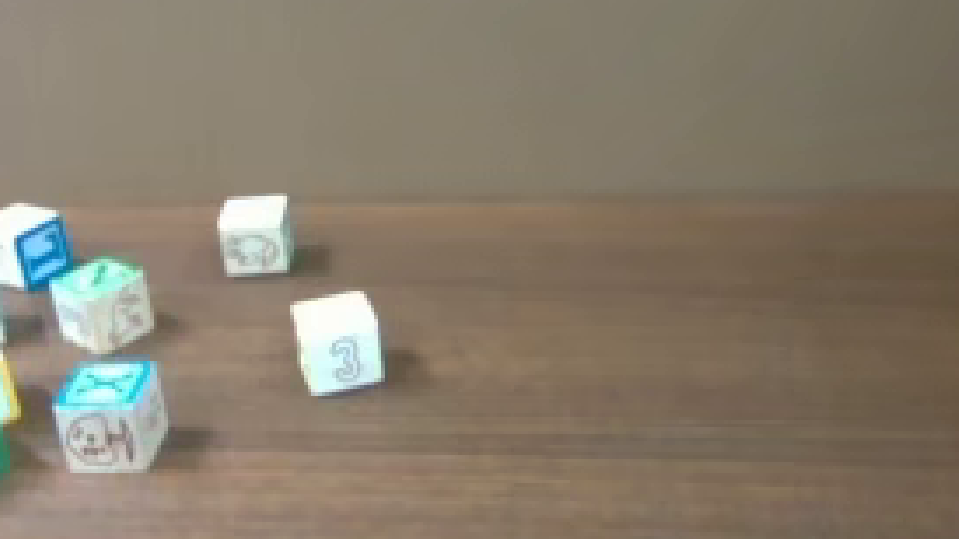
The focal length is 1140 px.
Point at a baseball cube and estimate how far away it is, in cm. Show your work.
Location: (106, 397)
Edge pixels: (57, 416), (166, 416)
Size in the image = 166 − 57 = 109 px
Actual size ≈ 3.8 cm
Depth = focal length × actual size / size in the image = 1140 × 3.8 / 109 = 39.7 cm
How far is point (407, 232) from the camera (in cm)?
59.9
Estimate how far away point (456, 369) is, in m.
0.479
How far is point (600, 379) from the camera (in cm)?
46.8
